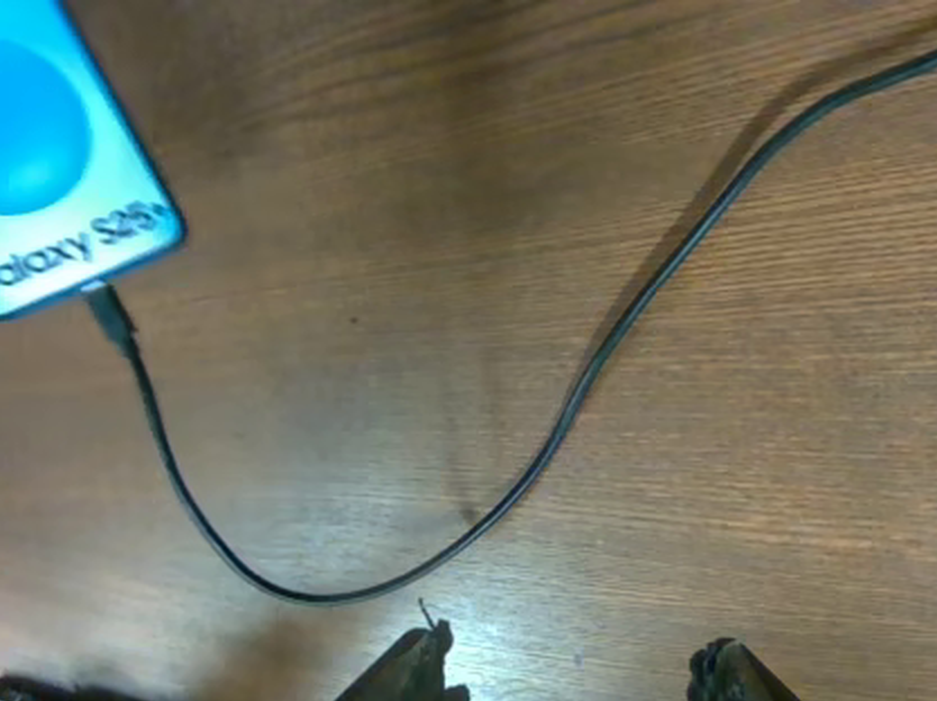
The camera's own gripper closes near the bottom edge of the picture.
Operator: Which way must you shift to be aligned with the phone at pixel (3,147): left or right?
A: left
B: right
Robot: A
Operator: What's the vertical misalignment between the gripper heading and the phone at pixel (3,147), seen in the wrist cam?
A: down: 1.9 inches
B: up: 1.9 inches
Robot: B
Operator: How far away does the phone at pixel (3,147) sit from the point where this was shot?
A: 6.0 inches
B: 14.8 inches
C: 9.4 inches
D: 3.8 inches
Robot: C
